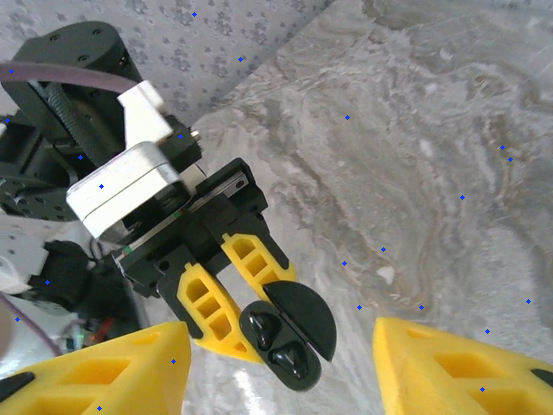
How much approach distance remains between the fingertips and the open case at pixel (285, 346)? 4.6 centimetres or so.
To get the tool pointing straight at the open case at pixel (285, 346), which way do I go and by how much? Move the gripper 0.3 centimetres to the right and 5.4 centimetres down.
